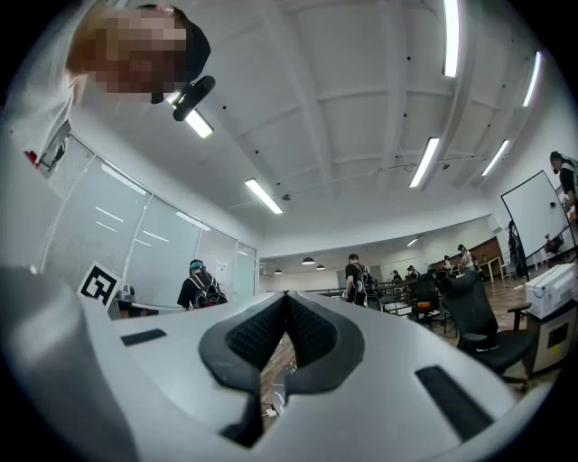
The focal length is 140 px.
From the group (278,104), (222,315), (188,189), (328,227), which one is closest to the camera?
(222,315)

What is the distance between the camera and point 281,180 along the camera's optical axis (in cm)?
353.5

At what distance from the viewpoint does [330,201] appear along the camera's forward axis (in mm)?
4135

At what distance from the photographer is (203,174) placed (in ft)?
9.488

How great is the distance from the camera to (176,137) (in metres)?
1.868

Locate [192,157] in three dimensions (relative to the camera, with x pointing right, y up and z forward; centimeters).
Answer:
(-211.1, 154.4, 241.5)

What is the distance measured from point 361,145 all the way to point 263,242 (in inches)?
155.61

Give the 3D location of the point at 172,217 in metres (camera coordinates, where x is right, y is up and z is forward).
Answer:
(-2.230, 0.189, 2.115)

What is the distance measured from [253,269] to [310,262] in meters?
2.276

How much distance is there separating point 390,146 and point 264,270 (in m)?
6.002

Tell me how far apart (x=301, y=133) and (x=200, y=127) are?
182.7 centimetres

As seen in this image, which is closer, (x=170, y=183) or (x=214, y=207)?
(x=170, y=183)

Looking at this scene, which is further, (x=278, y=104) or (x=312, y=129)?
(x=312, y=129)

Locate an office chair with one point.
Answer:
(479, 316)

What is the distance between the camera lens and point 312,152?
2.771 m

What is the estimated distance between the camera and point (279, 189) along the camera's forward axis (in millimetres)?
3827

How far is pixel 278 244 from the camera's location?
14.127ft

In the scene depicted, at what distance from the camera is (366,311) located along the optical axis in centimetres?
6.3
